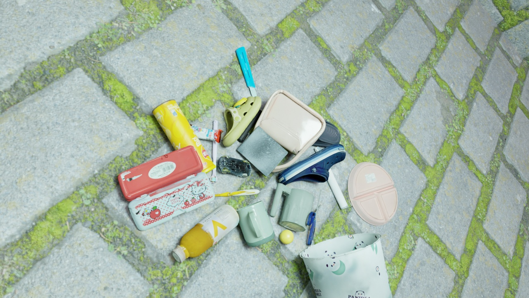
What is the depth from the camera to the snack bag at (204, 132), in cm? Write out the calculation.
Opposite edges: (190, 126), (222, 131)
True span across the view ≈ 8.9 cm
Span in the image = √((222 − 190)² + (131 − 126)²) = 32 px
Focal length ≈ 380 px
Distance from the camera = focal length × true span ÷ span in the image = 380 × 8.9 ÷ 32 = 105.7 cm
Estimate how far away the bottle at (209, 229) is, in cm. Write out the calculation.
Opposite edges: (174, 259), (235, 210)
True span across the view ≈ 19.6 cm
Span in the image = √((235 − 174)² + (259 − 210)²) = 78 px
Distance from the camera = focal length × true span ÷ span in the image = 380 × 19.6 ÷ 78 = 95.5 cm
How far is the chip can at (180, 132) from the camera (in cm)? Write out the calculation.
Opposite edges: (162, 103), (205, 173)
True span across the view ≈ 21.7 cm
Span in the image = √((205 − 162)² + (173 − 103)²) = 82 px
Distance from the camera = focal length × true span ÷ span in the image = 380 × 21.7 ÷ 82 = 100.6 cm
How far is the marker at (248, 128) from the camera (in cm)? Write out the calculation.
Opposite edges: (261, 110), (239, 141)
True span across the view ≈ 11.7 cm
Span in the image = √((261 − 239)² + (141 − 110)²) = 38 px
Distance from the camera = focal length × true span ÷ span in the image = 380 × 11.7 ÷ 38 = 117.0 cm
